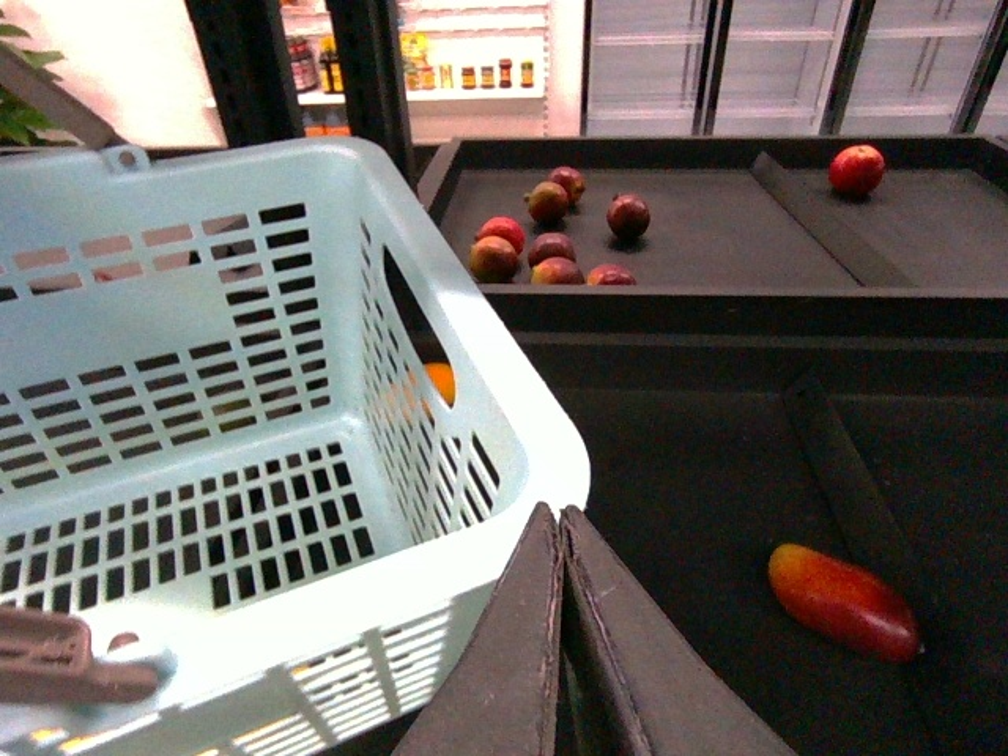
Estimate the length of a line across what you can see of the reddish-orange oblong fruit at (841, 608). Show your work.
True span ≈ 6.2 cm
Edge pixels: (828, 635), (862, 569)
Apparent span = √((862 − 828)² + (635 − 569)²) = 74 px
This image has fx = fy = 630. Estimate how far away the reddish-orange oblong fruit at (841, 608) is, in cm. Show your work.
Depth = focal length × true span / apparent span = 630 × 6.2 / 74 = 52.8 cm
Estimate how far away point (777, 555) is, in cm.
54.6
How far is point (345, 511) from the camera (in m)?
0.412
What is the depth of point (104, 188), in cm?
31.2
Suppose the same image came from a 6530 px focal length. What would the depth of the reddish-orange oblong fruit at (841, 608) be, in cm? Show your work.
Depth = focal length × true span / apparent span = 6530 × 6.2 / 74 = 547.1 cm
